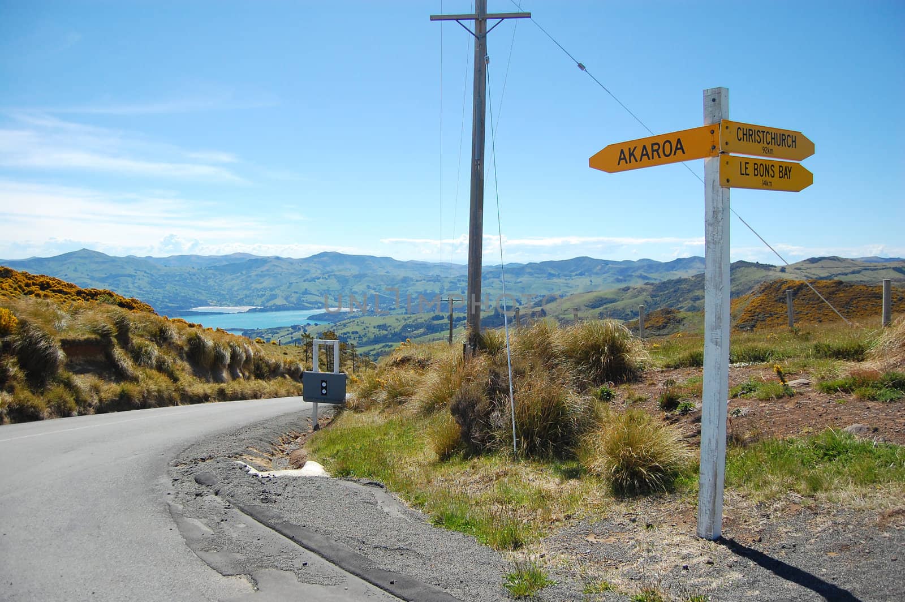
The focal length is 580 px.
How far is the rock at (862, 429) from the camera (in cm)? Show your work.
Edge pixels: (843, 429), (877, 429)
Physical span ≈ 34.8 cm
Span in the image = 877 - 843 = 34 px
Depth = focal length * physical span / span in the image = 580 * 34.8 / 34 = 593.6 cm
